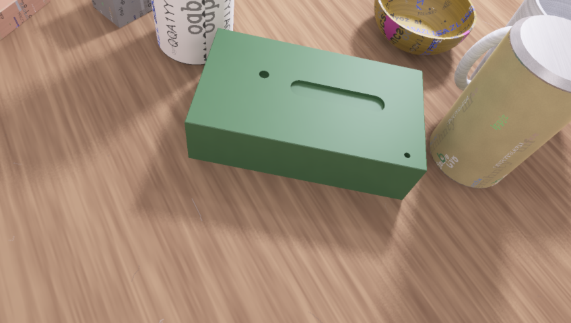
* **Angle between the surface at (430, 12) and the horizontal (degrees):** 47°
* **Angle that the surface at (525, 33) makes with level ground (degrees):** 0°
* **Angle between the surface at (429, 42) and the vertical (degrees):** 4°
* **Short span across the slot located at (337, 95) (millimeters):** 15 mm
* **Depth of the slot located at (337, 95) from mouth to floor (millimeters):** 3 mm
